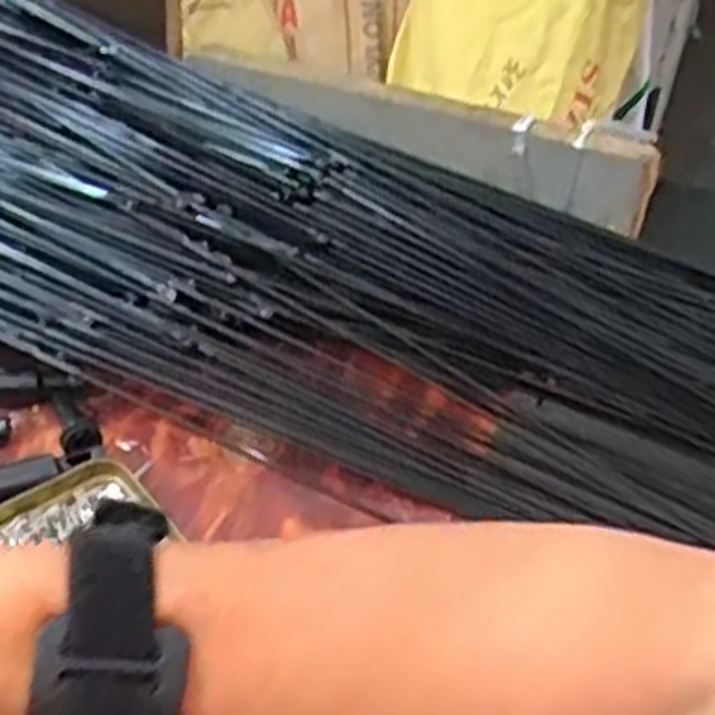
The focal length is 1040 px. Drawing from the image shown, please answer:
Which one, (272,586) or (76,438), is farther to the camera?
(76,438)

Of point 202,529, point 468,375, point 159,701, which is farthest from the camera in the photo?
point 468,375

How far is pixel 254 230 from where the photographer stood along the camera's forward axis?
1.676ft

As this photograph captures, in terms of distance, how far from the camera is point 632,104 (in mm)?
1413

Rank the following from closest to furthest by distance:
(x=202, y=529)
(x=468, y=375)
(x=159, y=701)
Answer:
(x=159, y=701) < (x=202, y=529) < (x=468, y=375)

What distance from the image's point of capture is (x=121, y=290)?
0.493 m

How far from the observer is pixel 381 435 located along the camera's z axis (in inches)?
18.83

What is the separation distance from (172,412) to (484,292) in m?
0.159

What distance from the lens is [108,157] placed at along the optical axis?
1.704 ft

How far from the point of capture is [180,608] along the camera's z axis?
0.827ft

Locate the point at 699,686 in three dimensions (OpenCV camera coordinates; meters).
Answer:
(0.081, 0.078, 0.254)

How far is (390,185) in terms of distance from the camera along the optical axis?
53.0cm

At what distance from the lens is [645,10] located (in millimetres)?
1333

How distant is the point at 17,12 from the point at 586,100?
0.858 m

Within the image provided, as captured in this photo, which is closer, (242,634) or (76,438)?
(242,634)

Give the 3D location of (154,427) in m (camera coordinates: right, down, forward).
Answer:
(-0.093, 0.032, 0.477)

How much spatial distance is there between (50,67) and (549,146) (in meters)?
0.267

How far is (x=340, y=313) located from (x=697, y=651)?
27.7cm

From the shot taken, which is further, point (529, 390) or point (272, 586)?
point (529, 390)

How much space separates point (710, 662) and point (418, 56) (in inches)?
52.61

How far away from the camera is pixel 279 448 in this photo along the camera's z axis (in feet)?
1.539

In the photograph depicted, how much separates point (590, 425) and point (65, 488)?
0.240 meters

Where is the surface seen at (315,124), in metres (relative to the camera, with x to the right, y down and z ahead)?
(-0.023, -0.124, 0.551)
